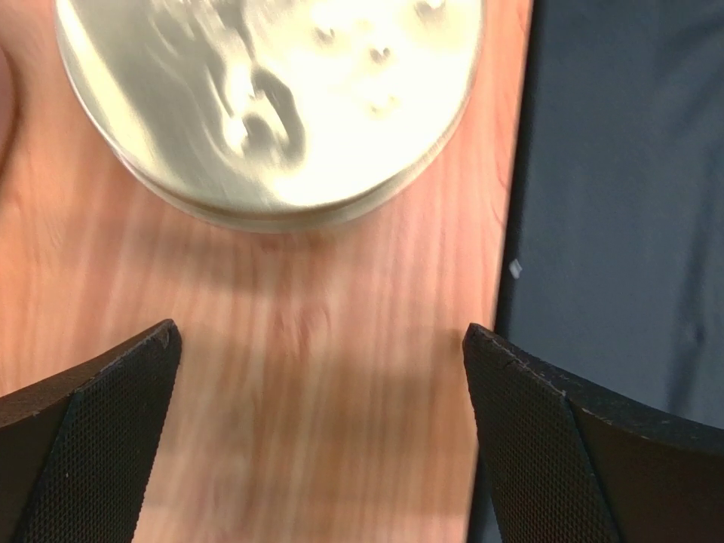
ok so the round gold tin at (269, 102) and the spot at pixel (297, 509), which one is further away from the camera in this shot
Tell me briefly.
I think the spot at pixel (297, 509).
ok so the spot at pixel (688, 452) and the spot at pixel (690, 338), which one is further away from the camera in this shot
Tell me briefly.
I think the spot at pixel (690, 338).
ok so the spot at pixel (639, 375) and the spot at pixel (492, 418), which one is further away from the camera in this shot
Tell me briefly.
I think the spot at pixel (639, 375).
